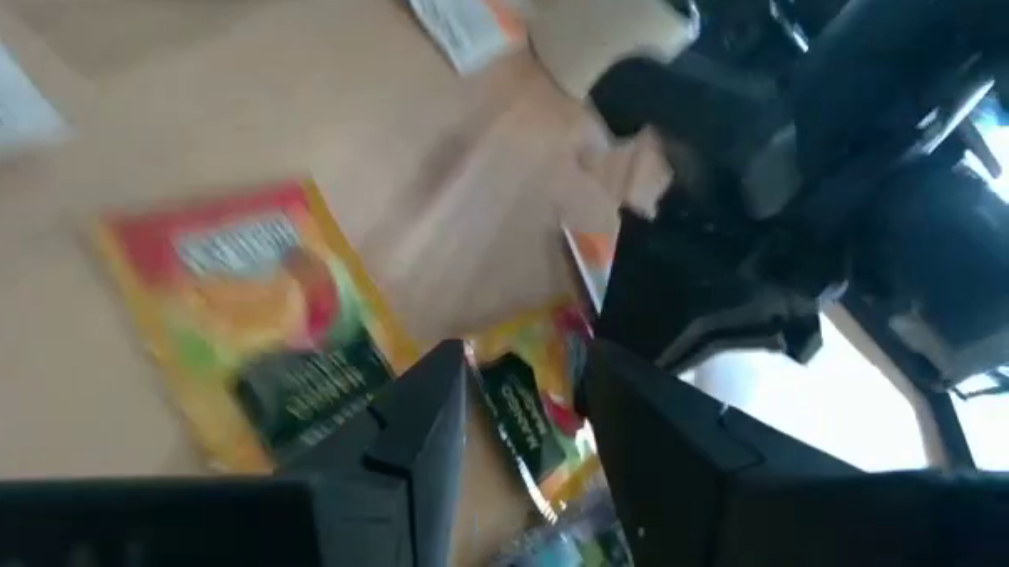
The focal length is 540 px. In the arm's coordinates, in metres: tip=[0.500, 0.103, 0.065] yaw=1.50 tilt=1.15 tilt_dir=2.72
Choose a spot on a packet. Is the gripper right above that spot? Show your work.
Packet: pixel (278, 342)
Where the gripper would land: (370, 458)
Gap right in the picture ≈ -0.033 m
Gap up in the picture ≈ 0.026 m
Picture right, in the arm's axes = (cos(yaw), sin(yaw)) = (cos(1.50), sin(1.50)) = (0.071, 0.997)
Picture up, in the arm's axes = (-sin(yaw), cos(yaw)) = (-0.997, 0.071)
Move = gap right × picture right + gap up × picture up = -0.033 × (0.071, 0.997) + 0.026 × (-0.997, 0.071) = (-0.028, -0.031) m
New position = tip + move = (0.500, 0.103) + (-0.028, -0.031) = (0.472, 0.072) m
Distance to move = √((-0.028)² + (-0.031)²) = 0.042 m
Lined up (within 0.02 m)? 0.042 ≥ 0.02, so no
